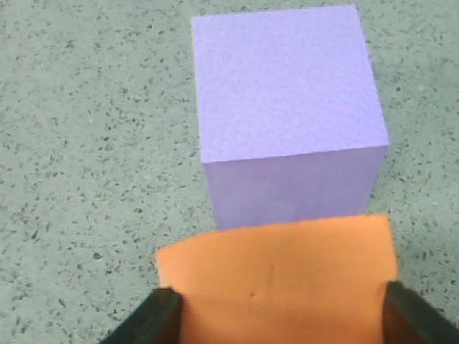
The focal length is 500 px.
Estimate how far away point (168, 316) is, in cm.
10.2
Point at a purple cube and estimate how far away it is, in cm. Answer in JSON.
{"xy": [289, 112], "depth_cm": 16.4}
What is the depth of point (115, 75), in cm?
24.4
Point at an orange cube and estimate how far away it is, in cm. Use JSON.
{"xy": [279, 322], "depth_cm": 11.3}
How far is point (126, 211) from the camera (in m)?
0.21
